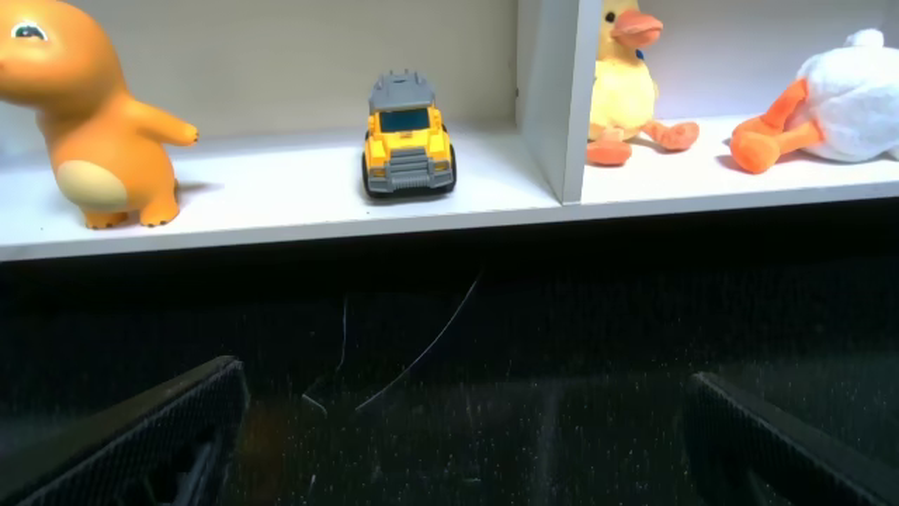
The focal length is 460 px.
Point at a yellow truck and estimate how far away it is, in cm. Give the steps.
Pixel: (408, 137)
Opposite edges: (365, 134), (448, 134)
Size in pixels = 448 - 365 = 83 px
Actual size: about 5.8 cm
Distance = focal length * actual size / size in pixels = 460 * 5.8 / 83 = 32.1 cm
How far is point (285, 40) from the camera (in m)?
0.413
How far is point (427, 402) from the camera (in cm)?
28.8
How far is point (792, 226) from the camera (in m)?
0.434
